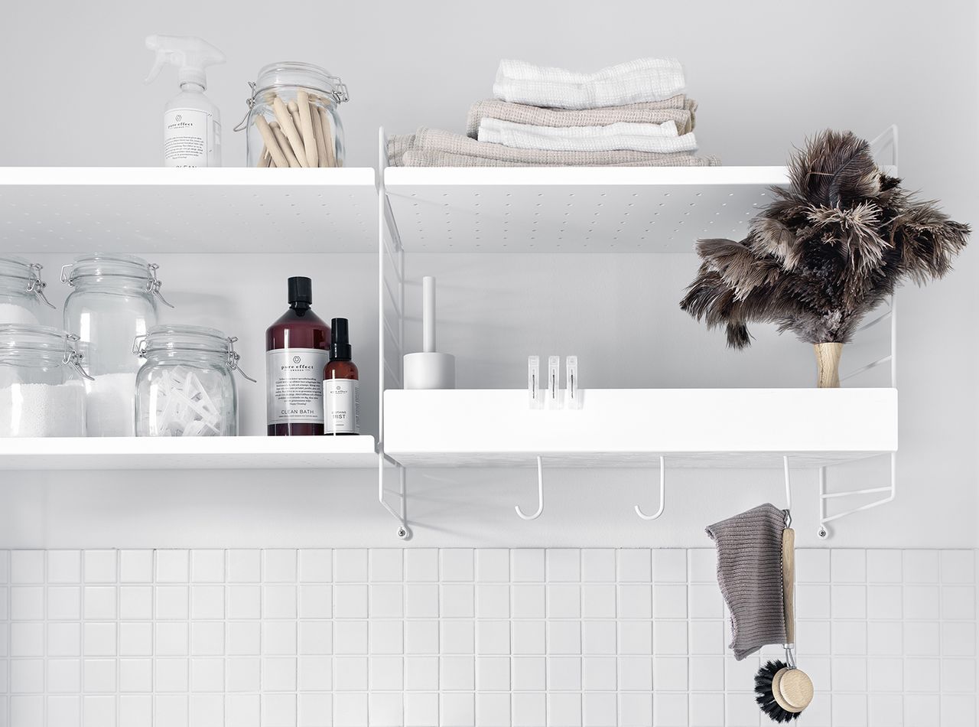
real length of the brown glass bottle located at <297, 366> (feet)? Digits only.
0.6
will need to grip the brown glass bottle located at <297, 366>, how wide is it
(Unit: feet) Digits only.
0.2
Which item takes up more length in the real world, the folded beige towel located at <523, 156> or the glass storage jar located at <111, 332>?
folded beige towel
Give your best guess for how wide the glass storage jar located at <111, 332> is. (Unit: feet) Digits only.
0.4
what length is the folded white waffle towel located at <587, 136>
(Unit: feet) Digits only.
0.8
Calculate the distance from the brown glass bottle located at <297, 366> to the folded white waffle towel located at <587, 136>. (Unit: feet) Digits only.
1.4
